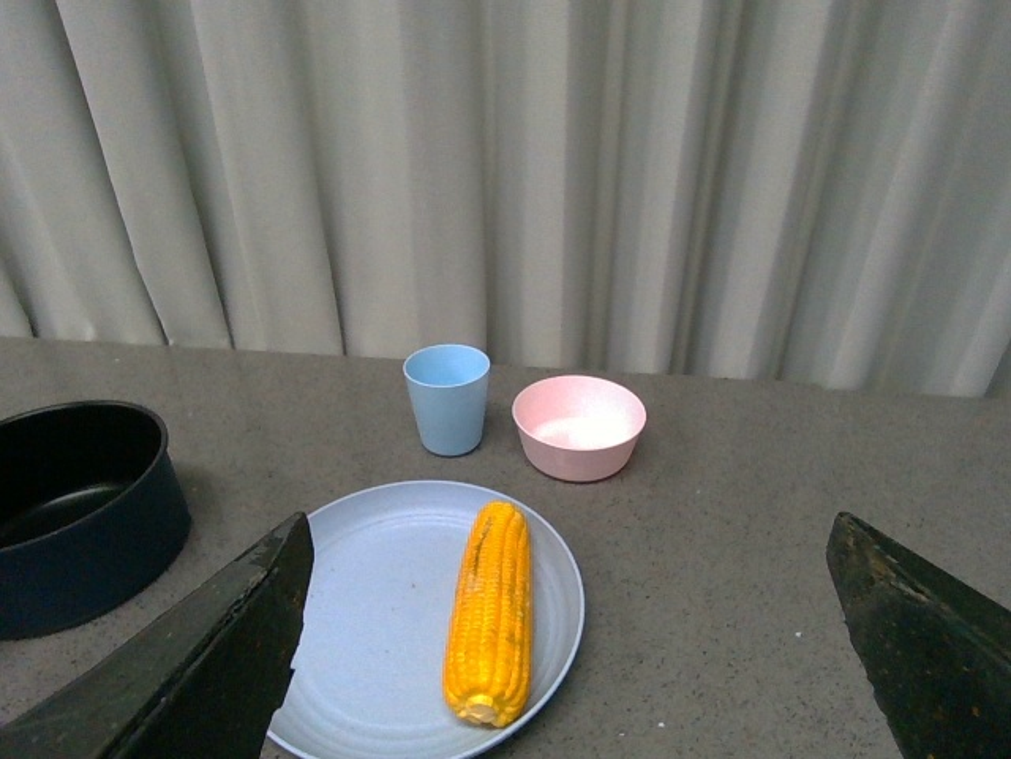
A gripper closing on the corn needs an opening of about 47 millimetres.
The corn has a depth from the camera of 346 millimetres.
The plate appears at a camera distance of 367 millimetres.
